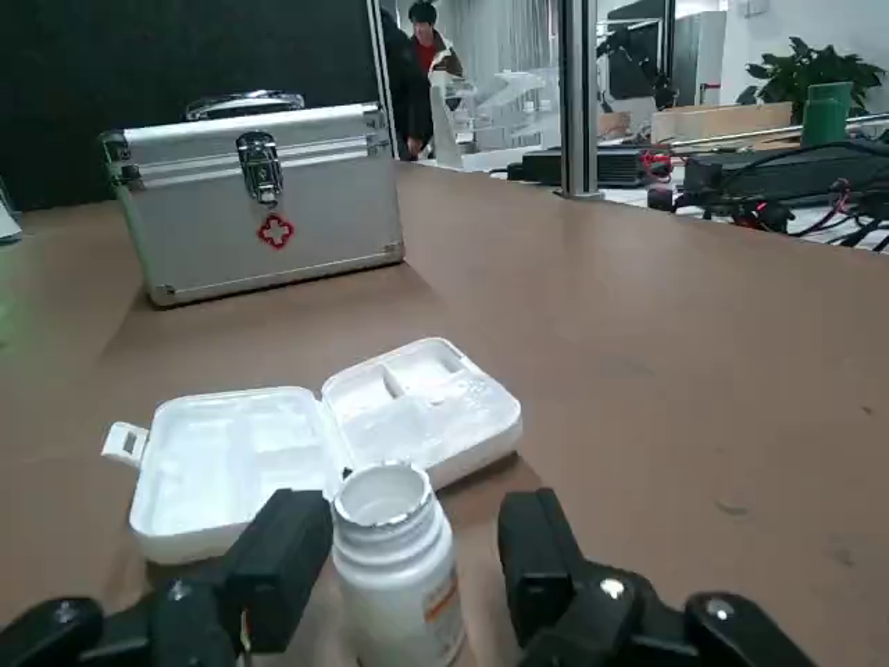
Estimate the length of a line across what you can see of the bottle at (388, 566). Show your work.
Actual size ≈ 3.0 cm
Endpoints: (340, 573), (454, 559)
Apparent size = sqrt((454 - 340)^2 + (573 - 559)^2) = 115 px
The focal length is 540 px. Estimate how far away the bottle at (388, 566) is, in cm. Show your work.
Distance from the camera = focal length * actual size / apparent size = 540 * 3.0 / 115 = 14.1 cm
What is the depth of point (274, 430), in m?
0.26
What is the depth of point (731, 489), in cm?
20.6
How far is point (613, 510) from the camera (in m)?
0.20
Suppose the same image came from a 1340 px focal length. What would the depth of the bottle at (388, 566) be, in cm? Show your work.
Distance from the camera = focal length * actual size / apparent size = 1340 * 3.0 / 115 = 35.0 cm
